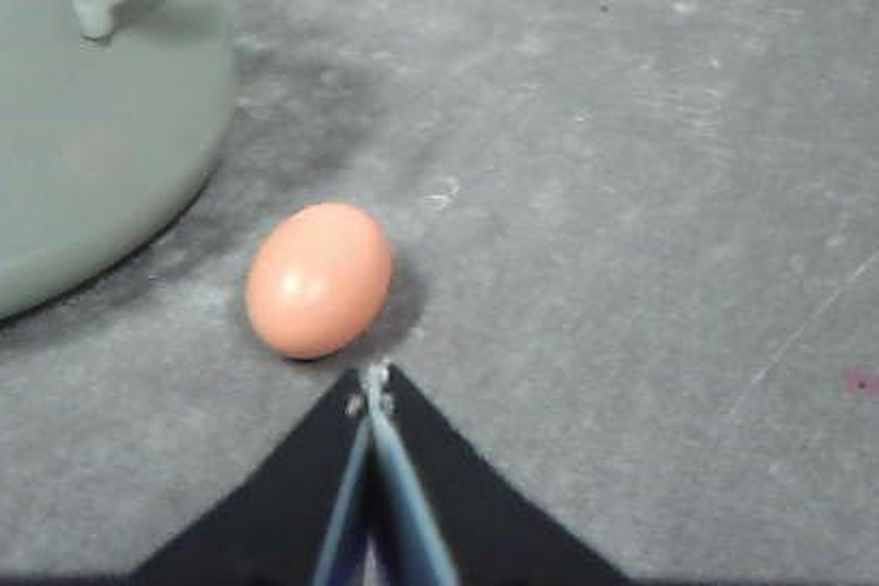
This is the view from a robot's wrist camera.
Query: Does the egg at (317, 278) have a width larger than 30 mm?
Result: Yes.
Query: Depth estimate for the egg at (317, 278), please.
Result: 292 mm.
